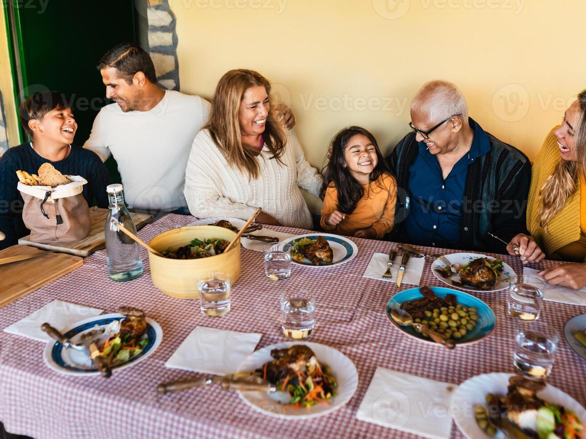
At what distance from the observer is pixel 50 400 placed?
118 centimetres

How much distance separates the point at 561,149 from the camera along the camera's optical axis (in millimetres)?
2009

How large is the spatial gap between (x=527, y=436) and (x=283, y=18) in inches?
103

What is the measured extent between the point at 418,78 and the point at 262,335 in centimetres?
196

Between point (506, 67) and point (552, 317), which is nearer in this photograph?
point (552, 317)

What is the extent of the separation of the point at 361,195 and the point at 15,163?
1.81 meters

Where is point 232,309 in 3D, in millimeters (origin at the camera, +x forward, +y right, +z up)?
(1504, -189, -283)

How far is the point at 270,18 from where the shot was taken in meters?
2.93

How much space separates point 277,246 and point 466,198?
3.77 feet

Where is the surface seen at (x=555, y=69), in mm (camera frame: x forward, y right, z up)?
(2506, 1390, 795)

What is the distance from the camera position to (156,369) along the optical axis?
3.99 feet

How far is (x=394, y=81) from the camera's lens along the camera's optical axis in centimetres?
280

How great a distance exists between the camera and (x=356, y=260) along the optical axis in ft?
6.10

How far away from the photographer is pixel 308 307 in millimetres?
1394

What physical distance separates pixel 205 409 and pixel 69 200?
3.81 ft

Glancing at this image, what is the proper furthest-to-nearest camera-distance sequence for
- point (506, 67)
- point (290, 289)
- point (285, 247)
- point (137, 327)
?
point (506, 67) → point (285, 247) → point (290, 289) → point (137, 327)

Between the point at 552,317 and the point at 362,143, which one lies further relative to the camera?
the point at 362,143

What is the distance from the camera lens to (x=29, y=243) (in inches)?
77.3

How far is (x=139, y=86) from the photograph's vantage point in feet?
9.71

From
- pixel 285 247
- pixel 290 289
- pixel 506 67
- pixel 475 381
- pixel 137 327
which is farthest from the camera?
pixel 506 67

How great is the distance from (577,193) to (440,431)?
1451mm

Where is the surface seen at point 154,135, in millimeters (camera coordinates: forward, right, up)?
(3043, -877, 531)

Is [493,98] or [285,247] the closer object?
[285,247]
